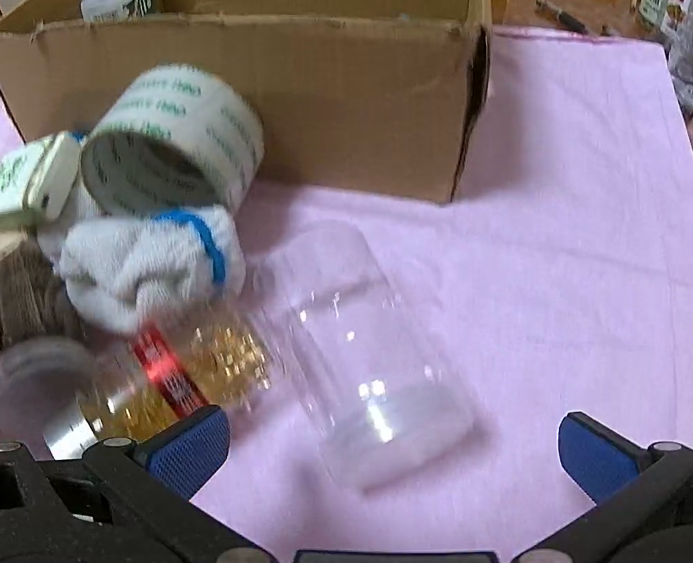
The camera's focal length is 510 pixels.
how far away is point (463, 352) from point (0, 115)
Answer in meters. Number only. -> 0.417
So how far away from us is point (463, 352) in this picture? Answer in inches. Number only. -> 8.4
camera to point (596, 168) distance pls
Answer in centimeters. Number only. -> 27.9
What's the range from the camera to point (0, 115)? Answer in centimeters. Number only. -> 35.3
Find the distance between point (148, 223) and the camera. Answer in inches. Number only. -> 7.9
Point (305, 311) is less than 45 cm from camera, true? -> yes
